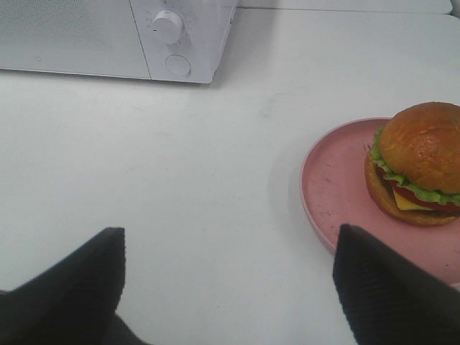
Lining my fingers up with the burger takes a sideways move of 16.8cm to the right.
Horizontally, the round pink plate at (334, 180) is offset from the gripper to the right.
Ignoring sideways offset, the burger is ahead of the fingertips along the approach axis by 18.6cm.
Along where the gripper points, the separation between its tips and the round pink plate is 27.2cm.
